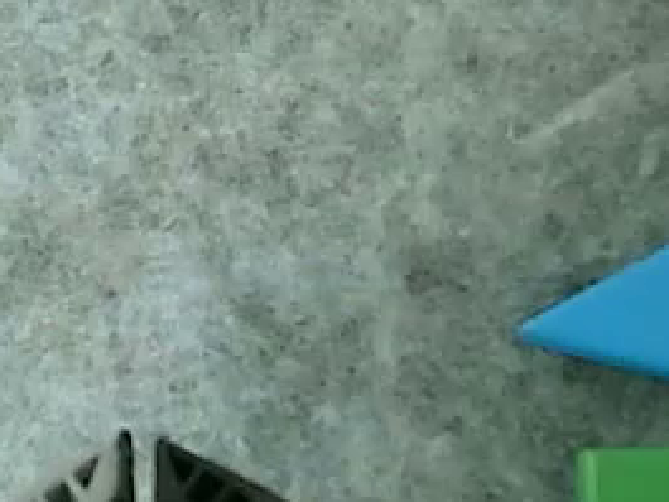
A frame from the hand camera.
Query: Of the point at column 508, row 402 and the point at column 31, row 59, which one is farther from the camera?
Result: point at column 31, row 59
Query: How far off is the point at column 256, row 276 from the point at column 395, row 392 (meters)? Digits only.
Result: 0.025
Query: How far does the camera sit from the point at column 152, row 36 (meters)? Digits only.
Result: 0.164
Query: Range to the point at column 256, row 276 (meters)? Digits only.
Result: 0.154
